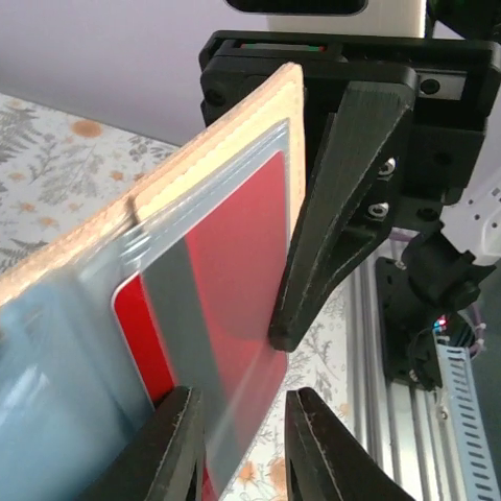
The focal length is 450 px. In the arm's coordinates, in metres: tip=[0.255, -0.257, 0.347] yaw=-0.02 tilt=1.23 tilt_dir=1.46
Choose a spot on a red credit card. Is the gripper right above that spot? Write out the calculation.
Red credit card: at (193, 307)
Where the gripper would land: (221, 457)
Error right in the picture ≈ -0.014 m
Error up in the picture ≈ 0.014 m
Picture right, in the arm's axes = (cos(yaw), sin(yaw)) = (cos(-0.02), sin(-0.02)) = (1.000, -0.020)
Picture up, in the arm's axes = (-sin(yaw), cos(yaw)) = (0.020, 1.000)
Move = error right × picture right + error up × picture up = -0.014 × (1.000, -0.020) + 0.014 × (0.020, 1.000) = (-0.014, 0.014) m
Goal = tip + move = (0.255, -0.257) + (-0.014, 0.014) = (0.241, -0.243) m
Length of the move = √((-0.014)² + 0.014²) = 0.01980 m
Lined up (within 0.02 m)? 0.01980 < 0.02, so yes
